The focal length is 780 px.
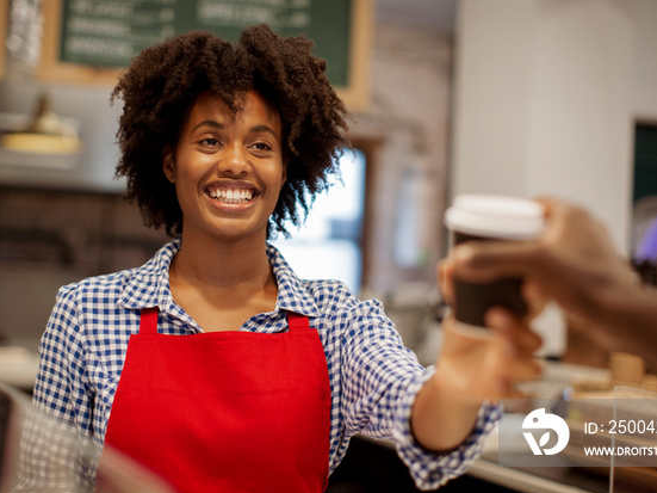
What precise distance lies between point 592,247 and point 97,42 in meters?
2.83

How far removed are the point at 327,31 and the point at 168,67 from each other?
1.99 meters

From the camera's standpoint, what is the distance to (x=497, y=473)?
191 centimetres

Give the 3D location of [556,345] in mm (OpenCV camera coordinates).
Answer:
(981, 427, 3380)

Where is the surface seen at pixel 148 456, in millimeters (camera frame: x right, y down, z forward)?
(-269, 313, 1155)

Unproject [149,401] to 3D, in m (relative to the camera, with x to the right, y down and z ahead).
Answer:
(-0.27, 0.24, 1.18)

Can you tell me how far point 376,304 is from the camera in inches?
51.6

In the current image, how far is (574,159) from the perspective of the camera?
3324mm

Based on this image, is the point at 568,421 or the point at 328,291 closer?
the point at 328,291

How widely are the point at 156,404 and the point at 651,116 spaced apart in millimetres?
3652

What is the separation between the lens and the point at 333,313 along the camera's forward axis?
1341mm

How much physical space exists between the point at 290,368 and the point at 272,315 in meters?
0.11

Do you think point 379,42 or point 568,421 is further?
point 379,42

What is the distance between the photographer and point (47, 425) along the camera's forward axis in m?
0.77

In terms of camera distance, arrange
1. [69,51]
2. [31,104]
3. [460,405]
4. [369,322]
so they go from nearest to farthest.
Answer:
1. [460,405]
2. [369,322]
3. [69,51]
4. [31,104]

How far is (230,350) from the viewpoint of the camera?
1.24m

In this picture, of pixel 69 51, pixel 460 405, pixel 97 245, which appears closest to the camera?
pixel 460 405

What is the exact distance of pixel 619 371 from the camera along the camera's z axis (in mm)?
2110

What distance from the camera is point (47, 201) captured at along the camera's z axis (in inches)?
202

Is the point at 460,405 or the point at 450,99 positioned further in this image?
the point at 450,99

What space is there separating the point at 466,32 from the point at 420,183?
240 centimetres

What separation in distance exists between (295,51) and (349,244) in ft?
15.2

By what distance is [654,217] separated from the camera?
4245mm
